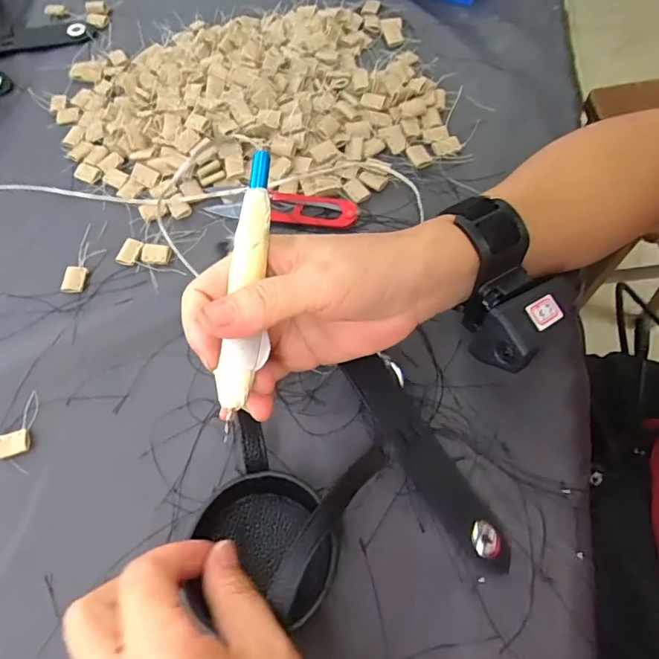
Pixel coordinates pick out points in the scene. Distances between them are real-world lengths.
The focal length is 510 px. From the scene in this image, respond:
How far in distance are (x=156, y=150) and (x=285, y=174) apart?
10.5cm

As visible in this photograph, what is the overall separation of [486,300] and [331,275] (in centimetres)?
10.0

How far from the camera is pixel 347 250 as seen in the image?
24.2 cm

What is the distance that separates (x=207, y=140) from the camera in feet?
1.313

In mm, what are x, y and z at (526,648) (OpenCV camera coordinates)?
(100, 162, 257)

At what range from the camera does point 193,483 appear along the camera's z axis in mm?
305

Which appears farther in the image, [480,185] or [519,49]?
[519,49]

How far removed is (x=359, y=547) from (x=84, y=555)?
0.159 metres

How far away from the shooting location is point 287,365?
11.19 inches

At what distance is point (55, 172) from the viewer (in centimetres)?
41.7

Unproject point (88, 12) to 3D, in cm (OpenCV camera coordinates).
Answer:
(-24.1, -31.7, 50.7)

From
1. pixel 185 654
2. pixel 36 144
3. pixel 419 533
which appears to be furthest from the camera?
pixel 36 144

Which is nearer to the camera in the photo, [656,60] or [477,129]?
[477,129]

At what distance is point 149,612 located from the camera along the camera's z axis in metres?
0.191

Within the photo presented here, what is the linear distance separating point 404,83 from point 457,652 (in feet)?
1.337

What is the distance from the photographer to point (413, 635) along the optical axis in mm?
265

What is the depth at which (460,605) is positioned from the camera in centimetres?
26.9

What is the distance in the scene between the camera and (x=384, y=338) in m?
0.273

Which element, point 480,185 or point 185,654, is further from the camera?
point 480,185

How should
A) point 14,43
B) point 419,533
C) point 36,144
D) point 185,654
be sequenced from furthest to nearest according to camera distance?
point 14,43 > point 36,144 > point 419,533 > point 185,654

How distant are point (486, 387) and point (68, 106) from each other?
421 millimetres

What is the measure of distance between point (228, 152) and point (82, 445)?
0.781 ft

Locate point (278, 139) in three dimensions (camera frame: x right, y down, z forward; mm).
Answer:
(-40, -150, 400)
